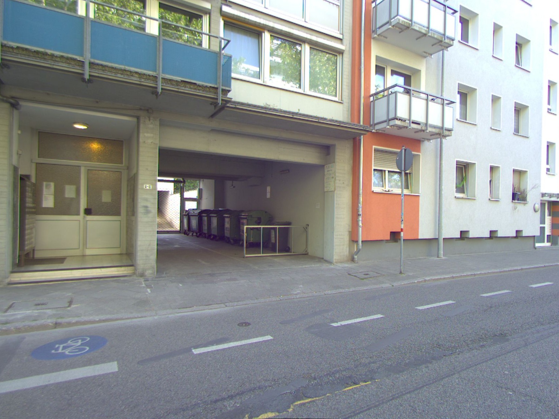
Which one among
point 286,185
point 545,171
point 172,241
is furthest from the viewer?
point 545,171

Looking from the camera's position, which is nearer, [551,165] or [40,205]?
[40,205]

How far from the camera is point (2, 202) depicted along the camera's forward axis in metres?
6.54

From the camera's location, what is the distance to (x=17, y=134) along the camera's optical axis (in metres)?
8.52

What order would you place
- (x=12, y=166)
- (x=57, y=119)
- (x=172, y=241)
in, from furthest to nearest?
(x=172, y=241)
(x=57, y=119)
(x=12, y=166)

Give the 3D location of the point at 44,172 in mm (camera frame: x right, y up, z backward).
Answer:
(-5864, 887, -8919)

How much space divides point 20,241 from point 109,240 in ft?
7.59

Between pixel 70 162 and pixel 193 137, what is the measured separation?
3330 mm

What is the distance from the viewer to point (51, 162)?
8977 millimetres

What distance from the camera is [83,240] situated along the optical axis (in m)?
9.30

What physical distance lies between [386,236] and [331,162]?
2998 millimetres

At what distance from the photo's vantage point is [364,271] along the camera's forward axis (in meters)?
8.63

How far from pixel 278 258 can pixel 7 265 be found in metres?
6.06

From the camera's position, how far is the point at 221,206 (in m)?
19.5

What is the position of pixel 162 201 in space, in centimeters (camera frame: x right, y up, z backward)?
(-1097, 73, -3314)

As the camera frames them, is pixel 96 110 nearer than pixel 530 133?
Yes

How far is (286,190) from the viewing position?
12.8m

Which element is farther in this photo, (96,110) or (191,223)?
(191,223)

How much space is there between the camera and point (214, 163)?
1368cm

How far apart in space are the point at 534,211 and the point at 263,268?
13551 mm

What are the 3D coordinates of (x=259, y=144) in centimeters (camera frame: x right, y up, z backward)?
(-56, 173, -954)

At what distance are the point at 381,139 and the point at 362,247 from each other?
3.28m

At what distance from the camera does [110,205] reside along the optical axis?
9.59 metres
